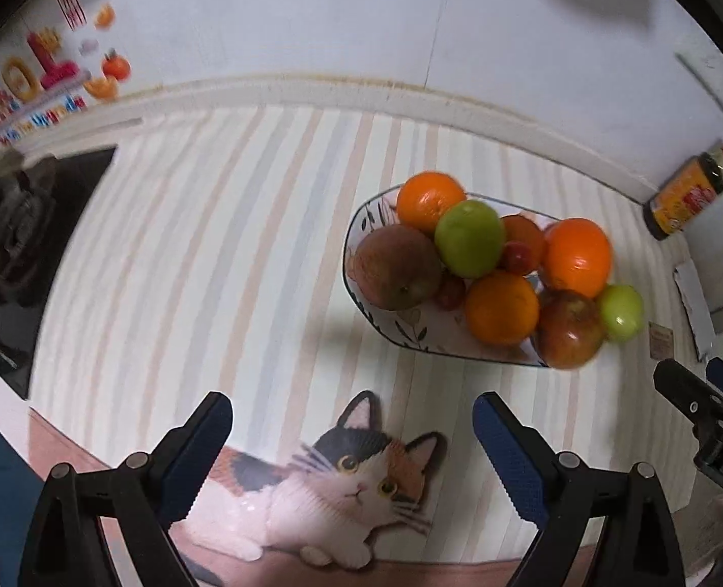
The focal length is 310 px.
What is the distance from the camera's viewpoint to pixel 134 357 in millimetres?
241

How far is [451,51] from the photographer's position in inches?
9.93

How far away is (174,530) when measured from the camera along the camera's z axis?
188 millimetres

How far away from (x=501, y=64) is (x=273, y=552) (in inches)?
20.90

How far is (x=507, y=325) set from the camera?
214 mm

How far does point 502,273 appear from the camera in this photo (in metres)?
0.224

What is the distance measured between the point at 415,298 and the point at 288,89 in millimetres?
307

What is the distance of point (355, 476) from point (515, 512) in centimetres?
15.7

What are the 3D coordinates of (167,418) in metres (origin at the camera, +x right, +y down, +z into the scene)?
(-0.175, 0.112, 0.226)

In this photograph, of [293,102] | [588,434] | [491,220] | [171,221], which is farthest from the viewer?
[293,102]

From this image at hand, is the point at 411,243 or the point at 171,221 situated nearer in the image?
the point at 411,243

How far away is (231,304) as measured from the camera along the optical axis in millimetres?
263

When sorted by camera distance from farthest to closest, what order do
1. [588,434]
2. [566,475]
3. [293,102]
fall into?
[293,102]
[588,434]
[566,475]

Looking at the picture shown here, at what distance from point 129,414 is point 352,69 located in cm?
44.2

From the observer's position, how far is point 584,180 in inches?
13.32

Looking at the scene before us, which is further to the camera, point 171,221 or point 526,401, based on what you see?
point 171,221

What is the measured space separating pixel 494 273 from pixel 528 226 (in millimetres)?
59

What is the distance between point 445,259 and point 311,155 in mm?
202

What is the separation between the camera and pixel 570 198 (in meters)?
0.324

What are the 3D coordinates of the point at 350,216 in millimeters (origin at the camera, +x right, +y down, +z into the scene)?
(-11, -75, 296)

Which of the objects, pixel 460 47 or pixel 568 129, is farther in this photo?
pixel 568 129

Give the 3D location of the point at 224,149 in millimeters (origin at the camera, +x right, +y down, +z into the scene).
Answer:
(-165, -177, 324)

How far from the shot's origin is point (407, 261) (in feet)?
0.685
